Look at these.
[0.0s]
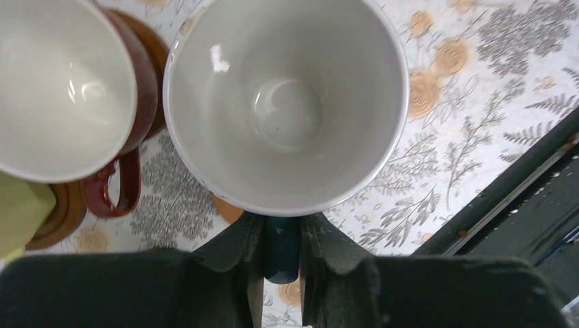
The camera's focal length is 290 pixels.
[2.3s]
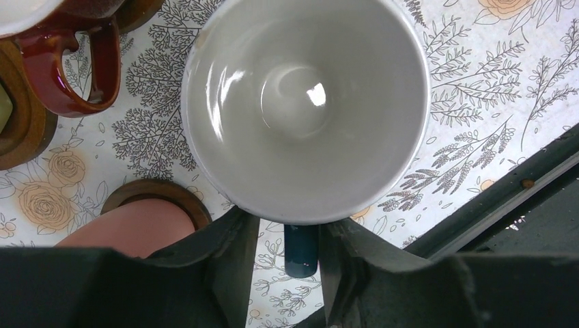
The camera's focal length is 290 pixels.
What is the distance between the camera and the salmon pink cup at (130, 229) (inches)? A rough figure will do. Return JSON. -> {"value_in": 7}
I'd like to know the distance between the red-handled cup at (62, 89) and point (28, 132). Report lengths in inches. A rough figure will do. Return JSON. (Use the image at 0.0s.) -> {"value_in": 2}
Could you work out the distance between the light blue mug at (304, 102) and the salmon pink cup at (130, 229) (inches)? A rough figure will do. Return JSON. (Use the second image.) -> {"value_in": 5}
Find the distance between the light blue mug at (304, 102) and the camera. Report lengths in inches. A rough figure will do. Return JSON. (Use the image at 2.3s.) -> {"value_in": 5}
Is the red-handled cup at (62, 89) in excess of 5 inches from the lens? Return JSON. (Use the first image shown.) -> {"value": true}
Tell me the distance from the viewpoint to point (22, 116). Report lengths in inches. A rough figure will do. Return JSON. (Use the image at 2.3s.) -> {"value_in": 8}
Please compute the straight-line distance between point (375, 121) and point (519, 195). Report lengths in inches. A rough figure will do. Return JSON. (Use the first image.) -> {"value_in": 10}
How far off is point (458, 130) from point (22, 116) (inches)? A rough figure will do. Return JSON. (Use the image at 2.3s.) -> {"value_in": 12}
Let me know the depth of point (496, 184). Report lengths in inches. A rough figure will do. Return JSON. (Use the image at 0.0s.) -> {"value_in": 11}
